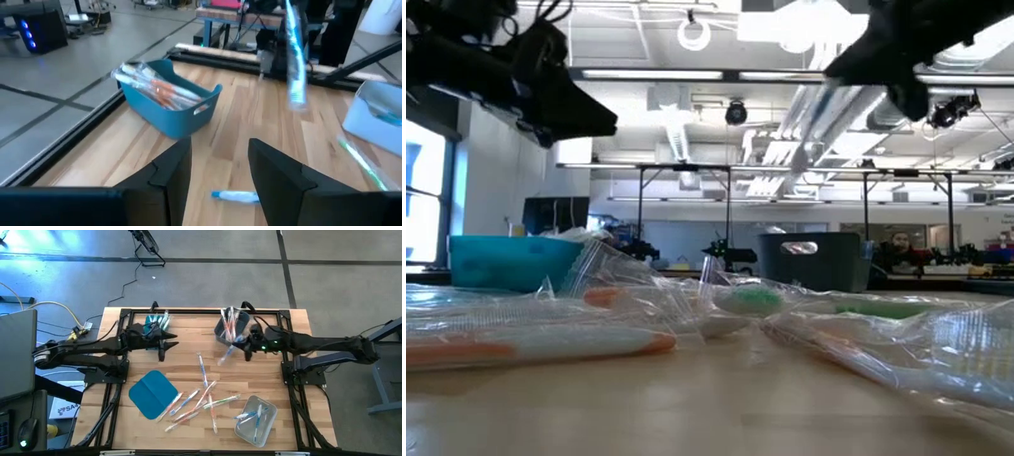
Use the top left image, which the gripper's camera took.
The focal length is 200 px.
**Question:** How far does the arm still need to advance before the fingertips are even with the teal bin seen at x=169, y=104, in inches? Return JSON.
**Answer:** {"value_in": 11.5}

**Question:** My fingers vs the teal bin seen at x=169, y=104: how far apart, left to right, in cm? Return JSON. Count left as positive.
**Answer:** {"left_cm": 7.6}

